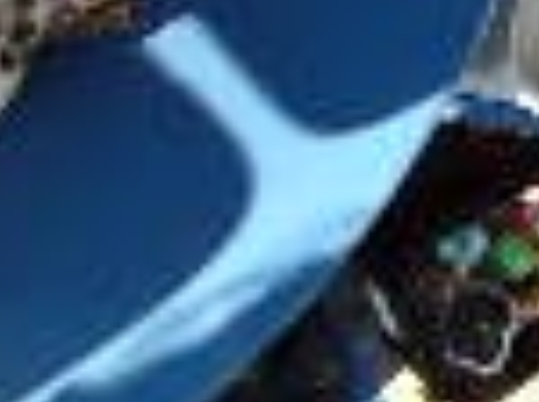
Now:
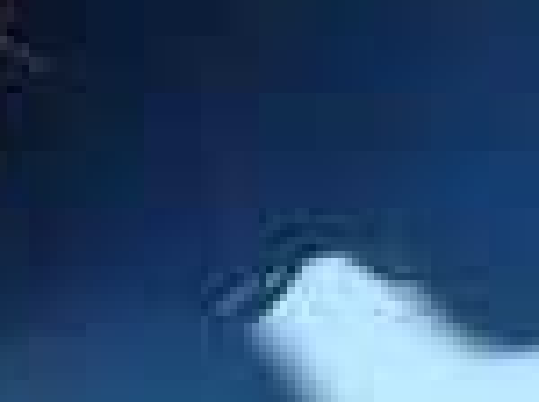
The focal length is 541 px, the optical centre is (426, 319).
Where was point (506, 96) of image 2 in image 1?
[306, 17]
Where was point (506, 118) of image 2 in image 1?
[307, 26]
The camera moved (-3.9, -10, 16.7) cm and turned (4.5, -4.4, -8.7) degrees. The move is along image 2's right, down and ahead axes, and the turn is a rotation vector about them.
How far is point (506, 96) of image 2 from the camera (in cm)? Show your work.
In image 1: (306, 17)
Lens distortion: too large to triangulate
Depth ≈ 11.8 cm
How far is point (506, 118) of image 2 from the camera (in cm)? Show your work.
In image 1: (307, 26)
Lens distortion: too large to triangulate
Depth ≈ 12.0 cm
